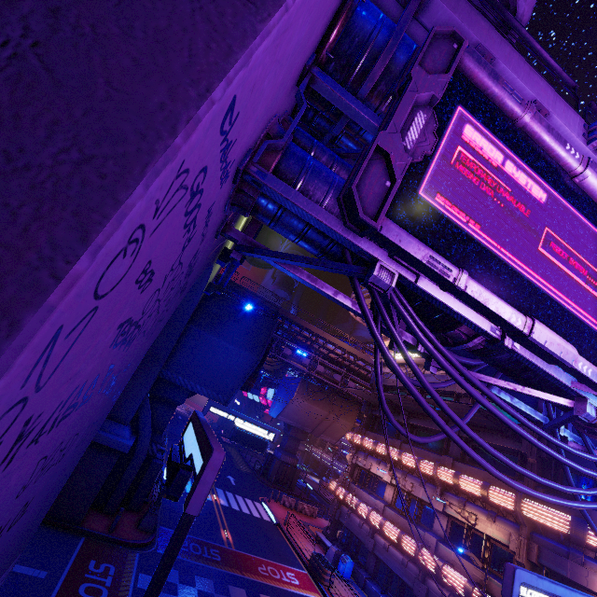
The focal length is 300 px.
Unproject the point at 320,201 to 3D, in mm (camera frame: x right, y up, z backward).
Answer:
(335, 1477, -4566)

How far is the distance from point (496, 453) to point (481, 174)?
481 cm

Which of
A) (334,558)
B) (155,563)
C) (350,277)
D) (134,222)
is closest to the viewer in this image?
(134,222)

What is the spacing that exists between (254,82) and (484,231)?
358 cm

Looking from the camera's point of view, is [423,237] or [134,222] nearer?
[134,222]

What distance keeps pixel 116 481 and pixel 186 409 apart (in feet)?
200

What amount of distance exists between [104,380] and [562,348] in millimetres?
5894

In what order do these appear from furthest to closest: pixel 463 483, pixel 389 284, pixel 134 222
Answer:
pixel 463 483
pixel 389 284
pixel 134 222

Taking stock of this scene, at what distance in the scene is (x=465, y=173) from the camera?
412 centimetres

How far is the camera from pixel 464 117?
4.16 m

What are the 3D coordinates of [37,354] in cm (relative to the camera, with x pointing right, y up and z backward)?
(-115, -25, -131)

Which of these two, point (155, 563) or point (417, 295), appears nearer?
point (417, 295)

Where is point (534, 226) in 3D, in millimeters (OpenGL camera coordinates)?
(3552, 1086, -4484)

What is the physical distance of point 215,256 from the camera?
881 cm

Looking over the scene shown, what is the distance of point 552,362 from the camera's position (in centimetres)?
446

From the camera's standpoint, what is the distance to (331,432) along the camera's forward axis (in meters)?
43.0

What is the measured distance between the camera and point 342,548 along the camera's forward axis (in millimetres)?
24703

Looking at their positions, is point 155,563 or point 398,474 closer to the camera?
point 155,563

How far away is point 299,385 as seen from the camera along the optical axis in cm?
4047

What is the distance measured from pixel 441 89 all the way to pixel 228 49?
3.30 m

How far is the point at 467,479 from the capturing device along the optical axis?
1756cm

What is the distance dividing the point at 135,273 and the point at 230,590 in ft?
64.3

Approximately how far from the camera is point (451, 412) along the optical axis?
17.1 feet
